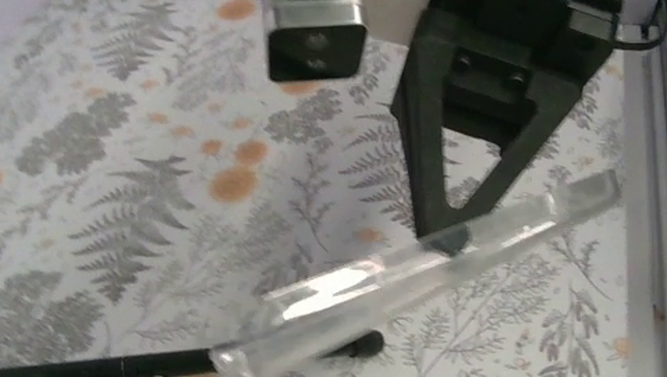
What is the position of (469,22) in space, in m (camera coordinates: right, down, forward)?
(0.052, -0.063, 0.228)

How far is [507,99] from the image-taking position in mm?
228

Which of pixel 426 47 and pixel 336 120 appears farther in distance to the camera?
pixel 336 120

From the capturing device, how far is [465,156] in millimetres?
511

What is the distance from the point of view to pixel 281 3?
236mm

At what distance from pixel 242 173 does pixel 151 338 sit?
0.543 feet

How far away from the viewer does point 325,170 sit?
20.46 inches

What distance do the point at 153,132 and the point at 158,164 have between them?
4.7 centimetres

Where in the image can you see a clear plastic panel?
(414, 274)

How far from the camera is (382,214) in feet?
1.572

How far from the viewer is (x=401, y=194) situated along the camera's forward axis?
491mm

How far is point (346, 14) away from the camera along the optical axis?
0.237 meters

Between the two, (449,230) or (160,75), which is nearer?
(449,230)

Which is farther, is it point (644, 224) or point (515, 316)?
point (644, 224)

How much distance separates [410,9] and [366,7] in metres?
0.018

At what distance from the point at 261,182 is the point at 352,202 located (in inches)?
3.34

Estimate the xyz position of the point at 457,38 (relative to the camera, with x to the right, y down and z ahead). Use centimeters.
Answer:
(4.6, -5.6, 22.5)

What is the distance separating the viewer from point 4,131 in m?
0.614
